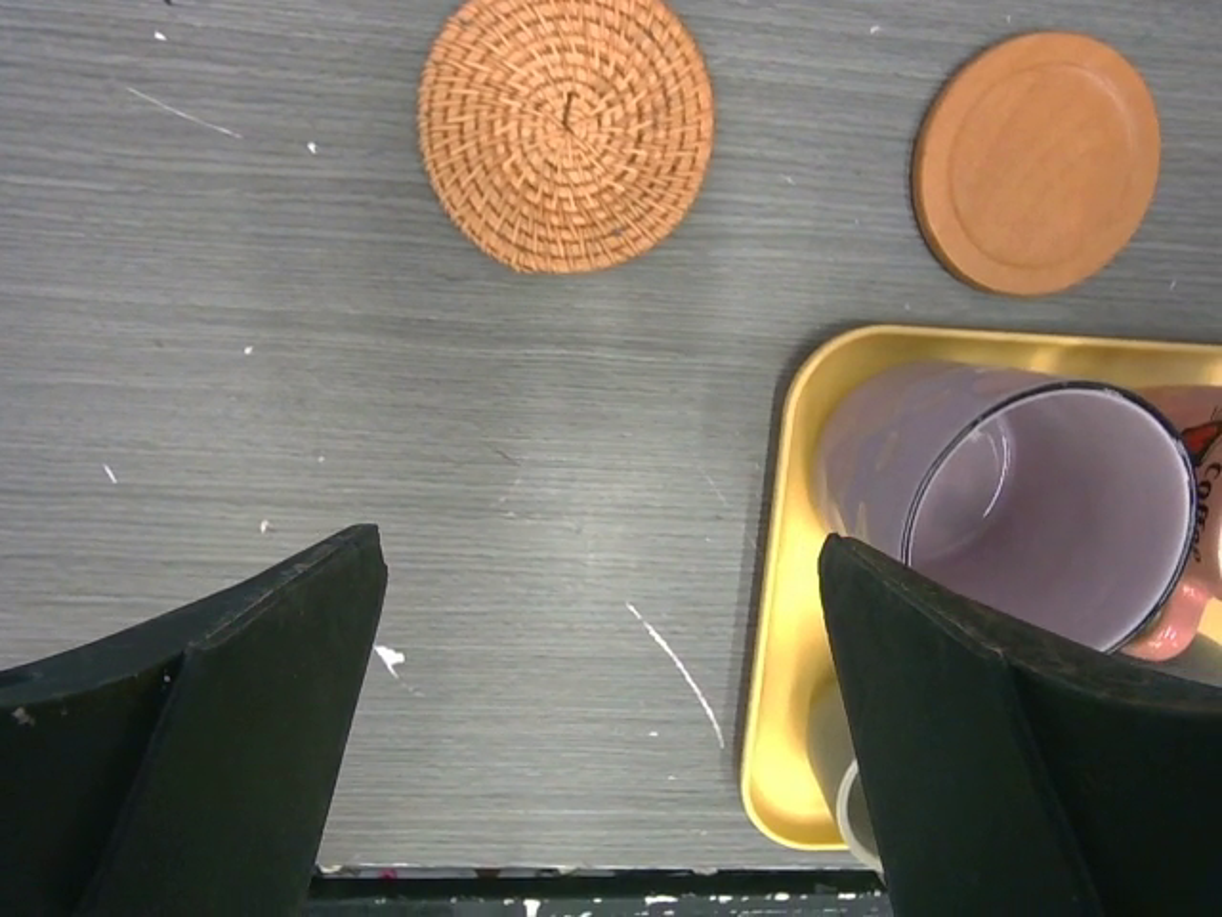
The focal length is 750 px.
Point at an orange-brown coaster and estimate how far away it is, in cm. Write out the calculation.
Position in the image: (1035, 161)
Opposite edges: (911, 163), (1159, 163)
Span in pixels = 1159 - 911 = 248 px
Physical span ≈ 9.3 cm
Depth = focal length * physical span / span in pixels = 750 * 9.3 / 248 = 28.1 cm
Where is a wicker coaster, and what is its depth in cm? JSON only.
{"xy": [568, 130], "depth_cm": 25.0}
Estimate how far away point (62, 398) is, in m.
0.261
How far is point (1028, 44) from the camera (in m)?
0.254
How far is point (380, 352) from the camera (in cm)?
26.7
